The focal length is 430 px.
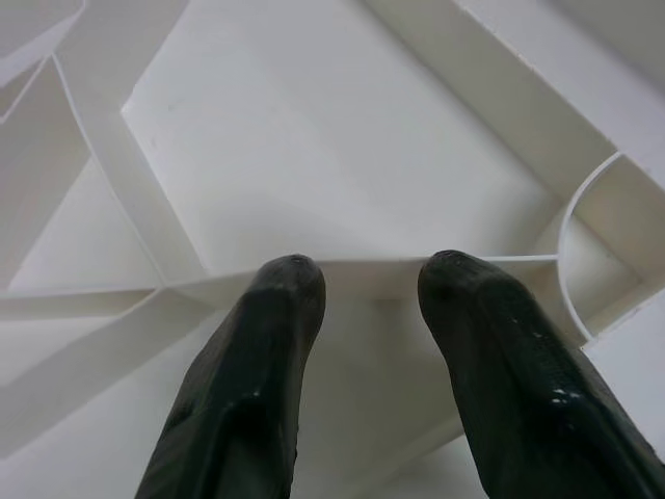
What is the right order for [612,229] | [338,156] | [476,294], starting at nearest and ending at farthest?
[476,294] < [612,229] < [338,156]

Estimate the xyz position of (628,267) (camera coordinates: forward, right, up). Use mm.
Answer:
(109, 75, -5)

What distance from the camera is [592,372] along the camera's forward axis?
0.196 ft

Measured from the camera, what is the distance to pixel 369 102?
0.468 feet

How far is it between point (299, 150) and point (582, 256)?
0.299 feet

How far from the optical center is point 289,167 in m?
0.141

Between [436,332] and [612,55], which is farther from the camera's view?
[612,55]

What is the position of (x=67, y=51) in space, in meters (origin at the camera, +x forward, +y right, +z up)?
(0.145, -0.093, 0.068)

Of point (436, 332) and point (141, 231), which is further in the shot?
point (141, 231)

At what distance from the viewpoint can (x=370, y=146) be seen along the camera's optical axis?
0.137 meters

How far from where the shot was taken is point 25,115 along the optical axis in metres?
0.140

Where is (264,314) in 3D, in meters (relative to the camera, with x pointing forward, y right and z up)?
(0.070, -0.012, -0.011)

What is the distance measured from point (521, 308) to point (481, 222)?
59 mm

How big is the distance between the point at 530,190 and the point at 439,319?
0.185 feet

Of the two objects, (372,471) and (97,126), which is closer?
(372,471)

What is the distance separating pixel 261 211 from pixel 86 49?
87 millimetres

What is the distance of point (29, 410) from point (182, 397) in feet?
0.313

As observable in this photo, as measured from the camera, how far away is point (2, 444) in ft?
0.410

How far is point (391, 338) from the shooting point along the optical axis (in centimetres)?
11.0

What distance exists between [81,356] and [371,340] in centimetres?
8.7

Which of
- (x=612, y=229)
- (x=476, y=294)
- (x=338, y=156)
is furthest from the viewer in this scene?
(x=338, y=156)

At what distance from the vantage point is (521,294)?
69 millimetres

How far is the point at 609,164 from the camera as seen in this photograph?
3.92 inches
